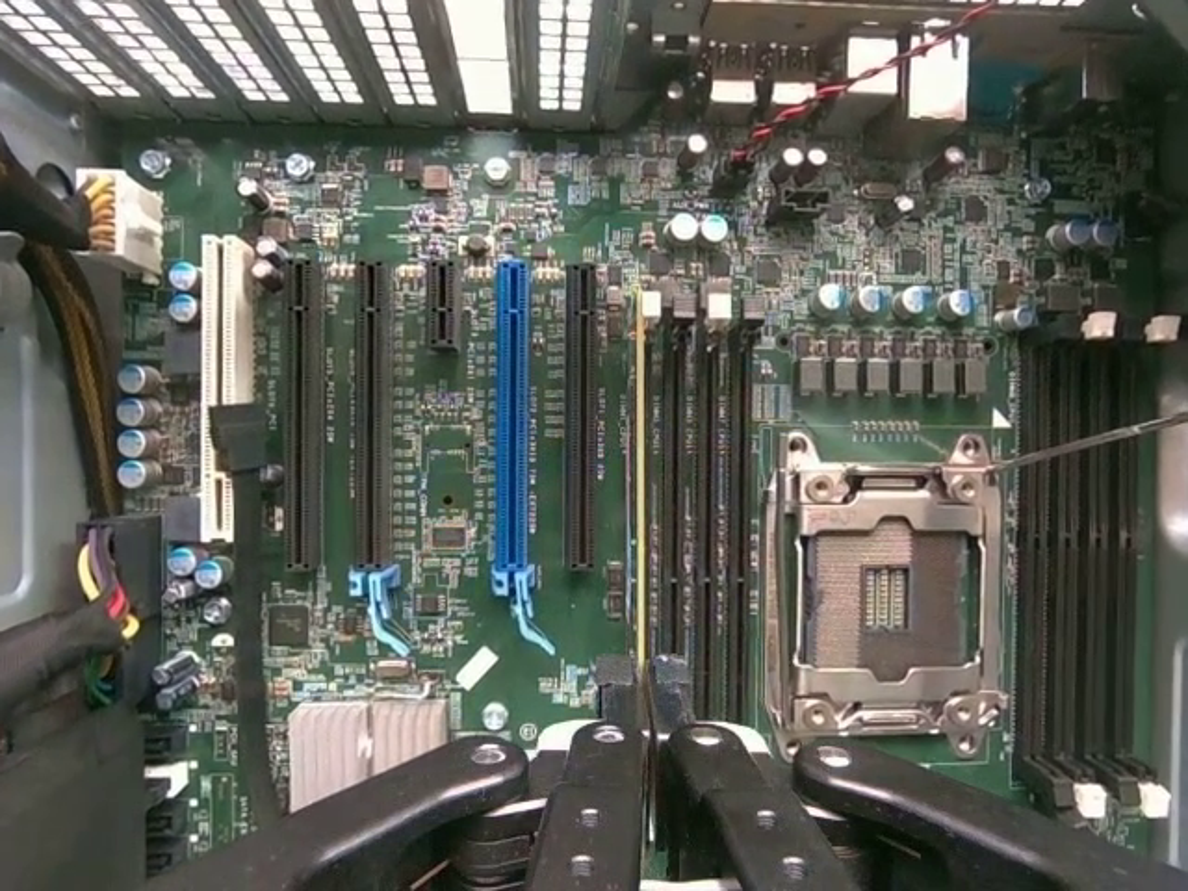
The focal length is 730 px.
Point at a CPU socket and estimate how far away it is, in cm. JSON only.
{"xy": [880, 552], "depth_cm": 22.7}
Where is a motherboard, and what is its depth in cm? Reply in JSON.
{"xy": [604, 394], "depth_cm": 22.3}
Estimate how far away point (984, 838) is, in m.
0.08
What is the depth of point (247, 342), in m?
0.21
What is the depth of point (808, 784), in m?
0.10
